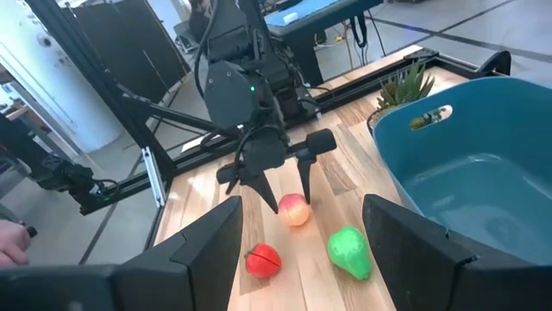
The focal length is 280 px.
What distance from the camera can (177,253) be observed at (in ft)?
0.206

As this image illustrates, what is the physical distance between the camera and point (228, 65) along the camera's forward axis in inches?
12.18

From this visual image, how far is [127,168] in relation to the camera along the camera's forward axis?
9.651 ft

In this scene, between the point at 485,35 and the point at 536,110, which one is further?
the point at 485,35

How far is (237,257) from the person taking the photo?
0.313 feet

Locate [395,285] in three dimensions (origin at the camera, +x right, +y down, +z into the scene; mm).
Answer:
(35, 38, 83)

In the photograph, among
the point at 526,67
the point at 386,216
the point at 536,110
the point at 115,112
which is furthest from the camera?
the point at 526,67

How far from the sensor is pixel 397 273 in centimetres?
8.1

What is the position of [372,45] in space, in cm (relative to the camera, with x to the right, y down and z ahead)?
(49.1, -57.7, 144.3)

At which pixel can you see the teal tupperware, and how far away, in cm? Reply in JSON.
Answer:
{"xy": [483, 121], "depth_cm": 37.9}

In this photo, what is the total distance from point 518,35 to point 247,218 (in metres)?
2.874

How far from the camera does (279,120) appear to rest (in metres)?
0.386

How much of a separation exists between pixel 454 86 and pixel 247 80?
0.899 ft

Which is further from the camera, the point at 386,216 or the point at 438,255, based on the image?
the point at 386,216

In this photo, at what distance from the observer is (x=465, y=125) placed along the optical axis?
0.388 m

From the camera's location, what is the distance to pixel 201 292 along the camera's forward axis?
0.065m

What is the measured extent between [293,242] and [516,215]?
27.7 centimetres

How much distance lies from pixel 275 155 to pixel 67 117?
169.88 inches
